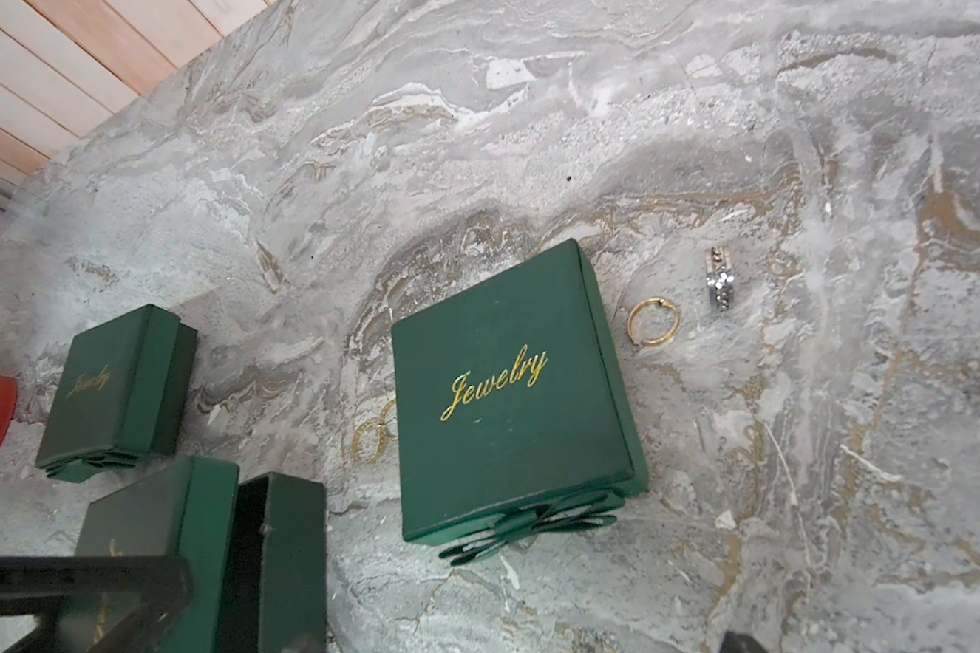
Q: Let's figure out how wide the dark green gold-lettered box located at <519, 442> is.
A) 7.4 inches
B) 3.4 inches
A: B
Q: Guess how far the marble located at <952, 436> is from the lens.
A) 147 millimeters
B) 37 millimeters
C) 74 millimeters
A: A
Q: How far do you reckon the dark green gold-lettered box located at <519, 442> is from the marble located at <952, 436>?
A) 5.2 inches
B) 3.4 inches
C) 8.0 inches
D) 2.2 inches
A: A
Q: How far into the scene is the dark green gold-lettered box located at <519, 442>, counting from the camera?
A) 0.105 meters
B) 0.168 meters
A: B
